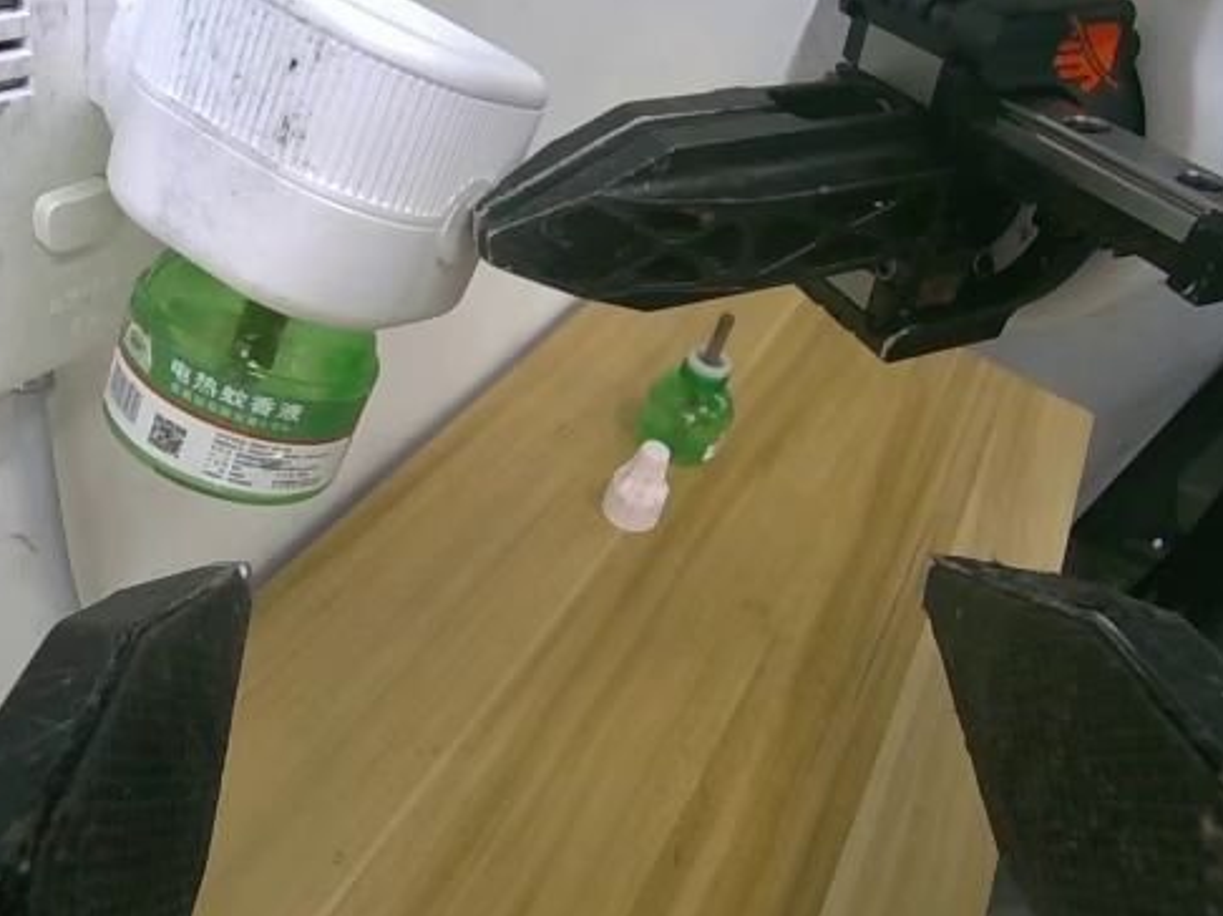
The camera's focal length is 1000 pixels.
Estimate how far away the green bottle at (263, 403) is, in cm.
17.4
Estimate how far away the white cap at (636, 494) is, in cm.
45.2
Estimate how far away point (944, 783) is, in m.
0.383
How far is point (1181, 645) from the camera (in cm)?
7.4
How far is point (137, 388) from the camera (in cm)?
17.3
